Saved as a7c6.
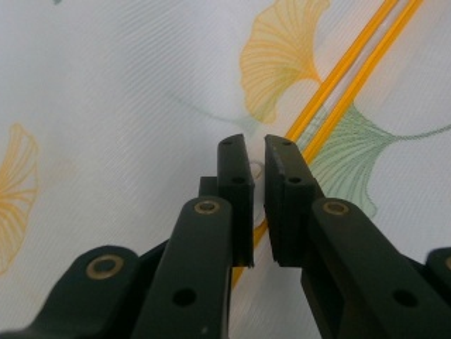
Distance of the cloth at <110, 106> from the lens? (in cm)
12.0 centimetres
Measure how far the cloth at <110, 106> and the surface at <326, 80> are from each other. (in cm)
8.6 centimetres
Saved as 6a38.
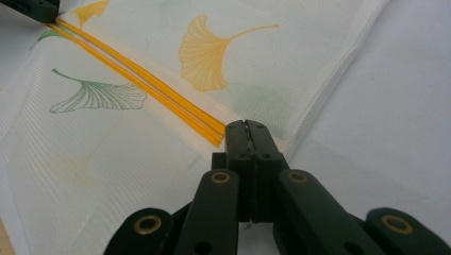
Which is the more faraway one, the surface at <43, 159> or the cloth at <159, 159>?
the surface at <43, 159>
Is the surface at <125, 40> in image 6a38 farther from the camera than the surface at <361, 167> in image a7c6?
yes
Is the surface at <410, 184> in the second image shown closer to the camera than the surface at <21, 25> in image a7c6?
yes
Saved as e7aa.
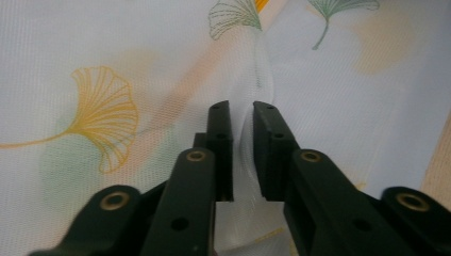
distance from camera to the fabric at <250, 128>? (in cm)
10.0 centimetres
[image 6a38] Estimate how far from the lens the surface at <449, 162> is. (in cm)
9.4 centimetres
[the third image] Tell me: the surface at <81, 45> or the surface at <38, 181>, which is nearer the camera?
the surface at <38, 181>
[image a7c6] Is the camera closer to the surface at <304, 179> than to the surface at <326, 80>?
yes
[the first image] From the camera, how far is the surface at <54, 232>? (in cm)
11.0 centimetres
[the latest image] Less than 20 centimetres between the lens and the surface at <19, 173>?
yes
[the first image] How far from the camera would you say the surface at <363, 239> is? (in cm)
6.1 centimetres
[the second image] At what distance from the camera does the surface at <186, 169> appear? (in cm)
10.3 centimetres
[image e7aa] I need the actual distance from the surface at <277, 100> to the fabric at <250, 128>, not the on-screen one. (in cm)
2.7 centimetres
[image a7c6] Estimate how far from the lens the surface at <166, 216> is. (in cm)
11.2 centimetres
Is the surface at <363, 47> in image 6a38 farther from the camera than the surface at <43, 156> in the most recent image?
yes
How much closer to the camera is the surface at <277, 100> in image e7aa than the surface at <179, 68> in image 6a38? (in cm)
2.5 centimetres
